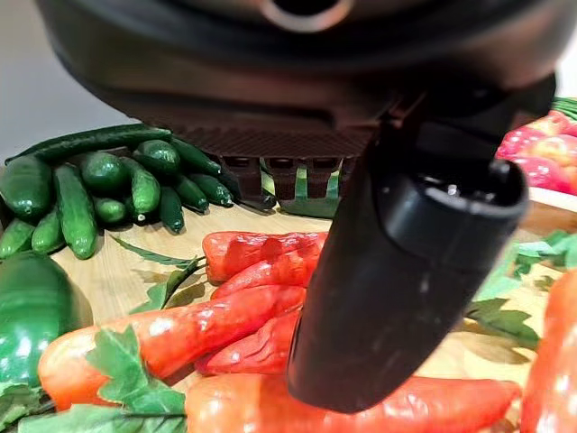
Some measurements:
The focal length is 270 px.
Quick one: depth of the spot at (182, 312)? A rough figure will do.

5 in

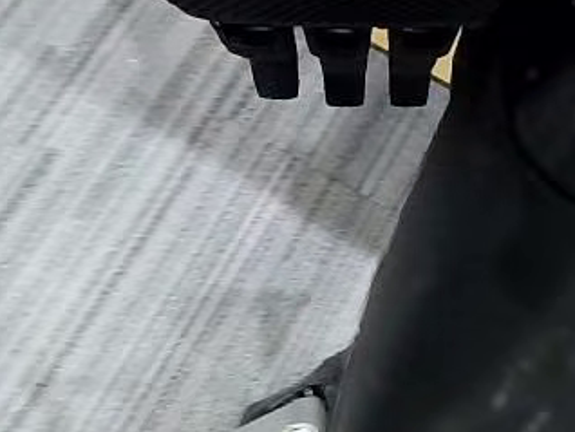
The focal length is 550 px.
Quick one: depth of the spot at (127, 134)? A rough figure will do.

26 in

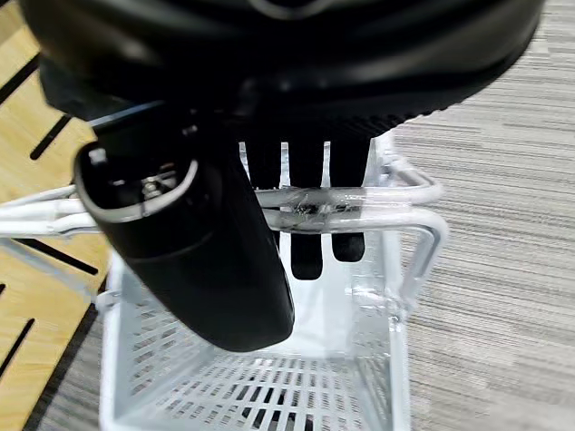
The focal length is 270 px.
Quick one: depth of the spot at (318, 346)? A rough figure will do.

15 in

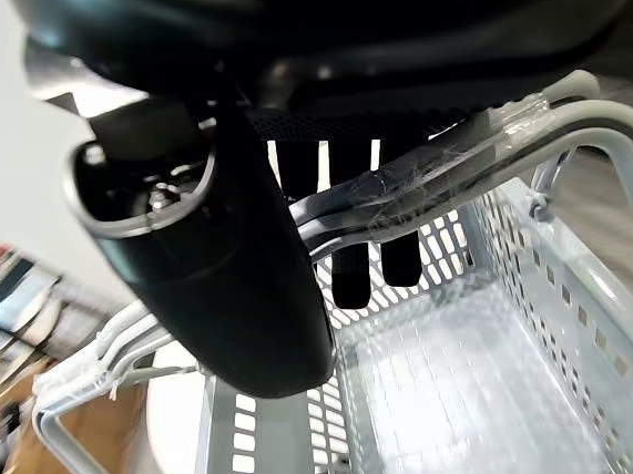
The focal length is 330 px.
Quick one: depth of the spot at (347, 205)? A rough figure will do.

4 in

